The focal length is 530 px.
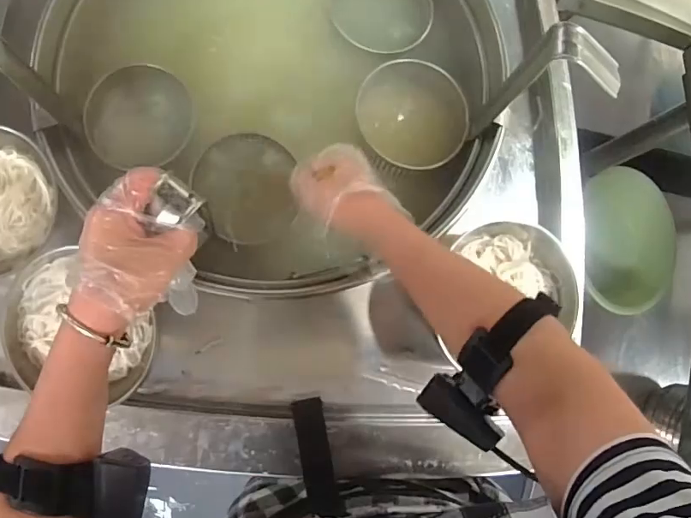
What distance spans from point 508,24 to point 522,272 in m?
0.30

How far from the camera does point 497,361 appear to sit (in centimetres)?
33.3

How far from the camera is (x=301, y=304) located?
52.5cm

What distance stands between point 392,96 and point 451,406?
378mm

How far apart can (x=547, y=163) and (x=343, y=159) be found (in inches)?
10.06

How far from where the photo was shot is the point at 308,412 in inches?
19.23

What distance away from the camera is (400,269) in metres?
0.41

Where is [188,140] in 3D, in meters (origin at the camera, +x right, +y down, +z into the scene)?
(-0.173, -0.133, 0.561)

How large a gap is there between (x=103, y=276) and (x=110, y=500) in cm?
14.4

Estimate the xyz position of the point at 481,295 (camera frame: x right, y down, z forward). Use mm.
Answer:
(94, 25, 354)

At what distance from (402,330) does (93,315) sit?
0.32 metres

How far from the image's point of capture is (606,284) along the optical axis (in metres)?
1.28

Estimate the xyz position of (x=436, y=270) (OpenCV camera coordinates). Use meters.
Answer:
(0.067, 0.009, 0.384)

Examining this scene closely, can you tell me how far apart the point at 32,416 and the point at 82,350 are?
0.06 meters

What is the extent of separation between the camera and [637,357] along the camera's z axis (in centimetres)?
122.1

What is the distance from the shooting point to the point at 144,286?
0.31 meters

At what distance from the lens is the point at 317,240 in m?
0.45

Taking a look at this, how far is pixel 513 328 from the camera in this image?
330mm
